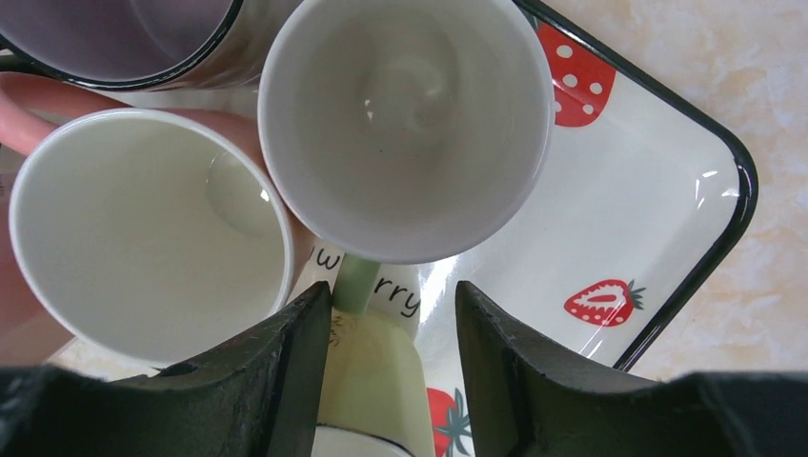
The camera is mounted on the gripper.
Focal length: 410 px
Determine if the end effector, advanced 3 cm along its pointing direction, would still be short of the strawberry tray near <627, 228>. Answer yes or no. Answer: Yes.
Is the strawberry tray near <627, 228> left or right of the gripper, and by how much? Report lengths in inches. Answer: right: 5.1
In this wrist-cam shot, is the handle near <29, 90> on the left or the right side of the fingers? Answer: left
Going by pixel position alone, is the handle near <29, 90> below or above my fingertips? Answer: Above.
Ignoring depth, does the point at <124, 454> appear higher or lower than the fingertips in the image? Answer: Lower.
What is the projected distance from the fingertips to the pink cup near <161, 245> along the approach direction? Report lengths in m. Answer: 0.022
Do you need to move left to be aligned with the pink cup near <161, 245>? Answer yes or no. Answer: Yes.
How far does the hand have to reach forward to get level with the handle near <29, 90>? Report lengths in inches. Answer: 1.5
